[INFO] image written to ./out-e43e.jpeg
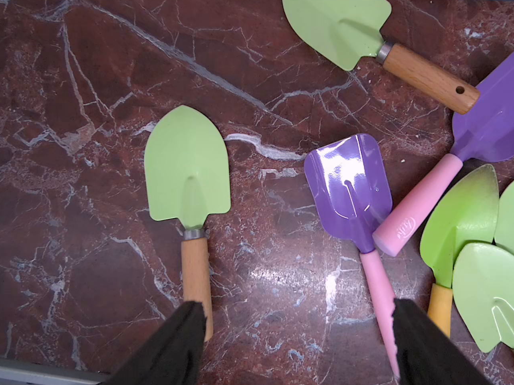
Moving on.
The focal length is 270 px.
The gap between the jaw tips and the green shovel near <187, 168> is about nineteen centimetres.
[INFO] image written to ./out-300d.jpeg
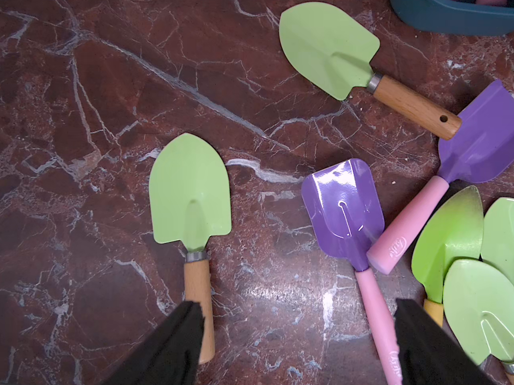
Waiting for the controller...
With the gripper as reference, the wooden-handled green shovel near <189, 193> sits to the left.
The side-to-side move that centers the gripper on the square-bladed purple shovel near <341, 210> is four centimetres to the right.
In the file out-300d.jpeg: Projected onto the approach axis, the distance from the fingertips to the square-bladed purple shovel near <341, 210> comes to fourteen centimetres.
